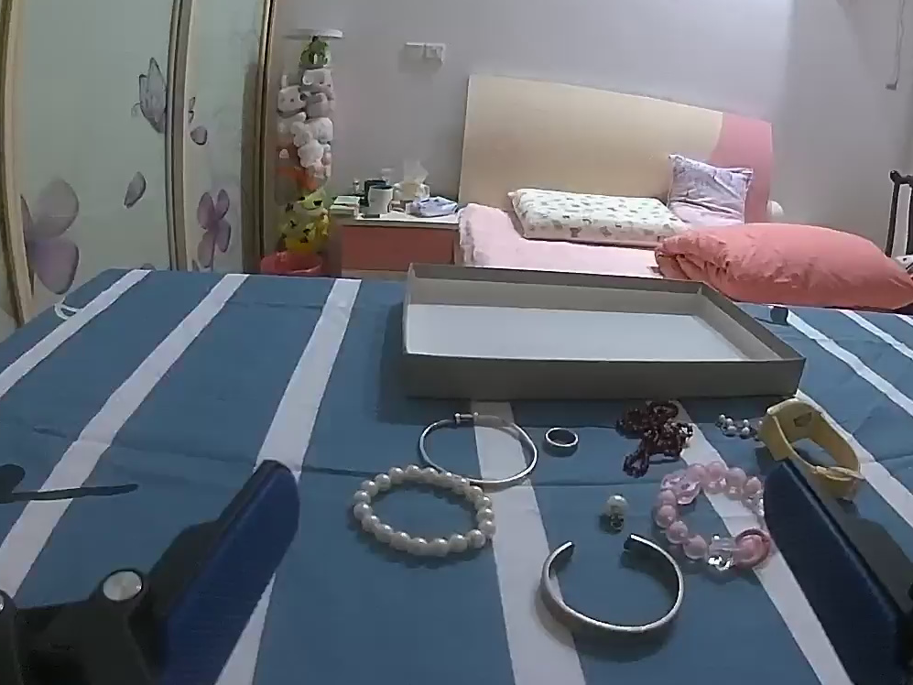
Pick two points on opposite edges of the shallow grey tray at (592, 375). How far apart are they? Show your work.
Actual size: about 35.5 cm
Edges: (400, 329), (796, 352)
Apparent size = sqrt((796 - 400)^2 + (352 - 329)^2) = 397 px
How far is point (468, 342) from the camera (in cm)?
48.1
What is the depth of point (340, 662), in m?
0.182
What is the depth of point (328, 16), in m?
2.048
